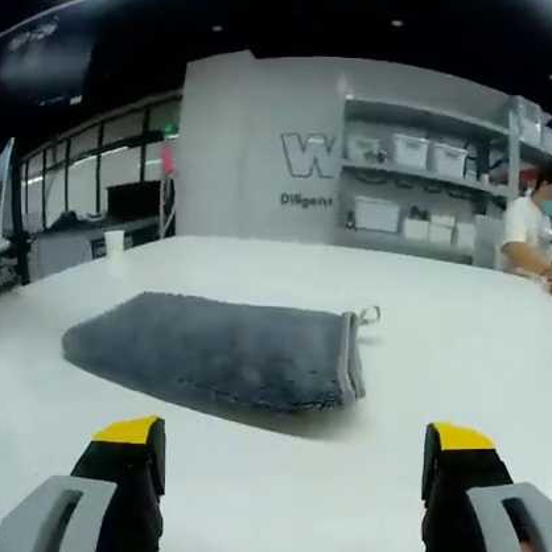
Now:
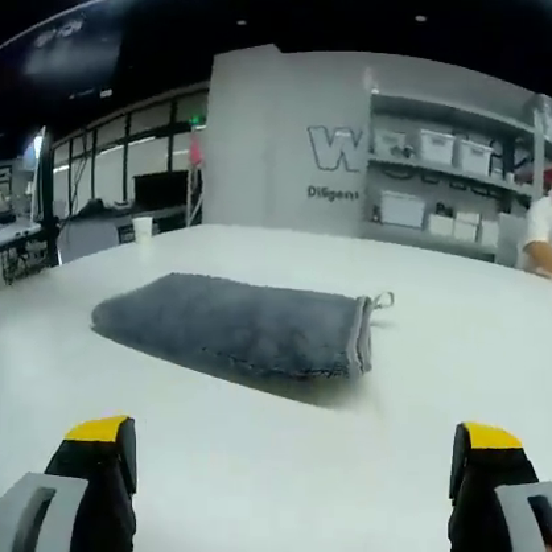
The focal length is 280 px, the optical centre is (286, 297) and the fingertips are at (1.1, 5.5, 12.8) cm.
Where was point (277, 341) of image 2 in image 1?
[261, 368]
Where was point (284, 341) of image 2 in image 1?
[269, 368]
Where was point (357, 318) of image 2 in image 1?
[344, 338]
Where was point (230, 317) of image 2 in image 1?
[208, 339]
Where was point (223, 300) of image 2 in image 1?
[200, 320]
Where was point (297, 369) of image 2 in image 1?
[286, 401]
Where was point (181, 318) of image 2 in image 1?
[156, 340]
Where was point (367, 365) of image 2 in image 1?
[361, 391]
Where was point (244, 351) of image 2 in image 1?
[226, 382]
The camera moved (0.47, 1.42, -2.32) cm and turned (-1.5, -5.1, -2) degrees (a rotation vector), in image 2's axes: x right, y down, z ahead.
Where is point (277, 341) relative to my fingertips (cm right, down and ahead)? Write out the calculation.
In image 1: (261, 368)
Lens distortion: too large to triangulate
Depth by eye ~ 27.2 cm
Right of the camera = (x - centre x) * depth / focal length = (277 - 286) * 27.2 / 280 = -0.9 cm
Down from the camera = (y - centre y) * depth / focal length = (341 - 297) * 27.2 / 280 = 4.3 cm
Offset = (right, down, depth) - fingertips = (-0.9, 4.3, 27.2) - (1.1, 5.5, 12.8) = (-2.0, -1.2, 14.4) cm
Would the fingertips close on that exact spot? no
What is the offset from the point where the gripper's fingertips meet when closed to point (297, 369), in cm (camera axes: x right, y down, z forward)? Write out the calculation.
In image 1: (286, 401)
Lens distortion: too large to triangulate
Depth by eye ~ 23.8 cm
Right of the camera = (x - centre x) * depth / focal length = (297 - 286) * 23.8 / 280 = 0.9 cm
Down from the camera = (y - centre y) * depth / focal length = (369 - 297) * 23.8 / 280 = 6.1 cm
Offset = (right, down, depth) - fingertips = (0.9, 6.1, 23.8) - (1.1, 5.5, 12.8) = (-0.2, 0.6, 11.0) cm
Would the fingertips close on that exact spot? no
